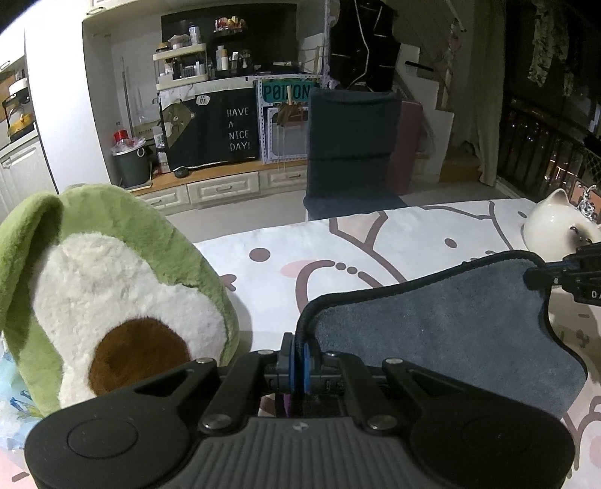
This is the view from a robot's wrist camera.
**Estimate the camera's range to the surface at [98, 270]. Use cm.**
The surface at [98, 270] sits 13.3 cm from the camera.

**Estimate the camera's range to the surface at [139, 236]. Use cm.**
The surface at [139, 236] sits 15.8 cm from the camera.

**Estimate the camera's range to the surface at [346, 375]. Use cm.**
The surface at [346, 375] sits 8.7 cm from the camera.

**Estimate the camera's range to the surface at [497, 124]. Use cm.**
The surface at [497, 124] sits 193.3 cm from the camera.

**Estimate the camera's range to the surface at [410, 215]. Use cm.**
The surface at [410, 215] sits 40.0 cm from the camera.

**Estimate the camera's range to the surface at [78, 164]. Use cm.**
The surface at [78, 164] sits 127.2 cm from the camera.

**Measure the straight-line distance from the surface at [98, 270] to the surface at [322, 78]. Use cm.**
Taking depth into account, the surface at [98, 270] and the surface at [322, 78] are 184.8 cm apart.

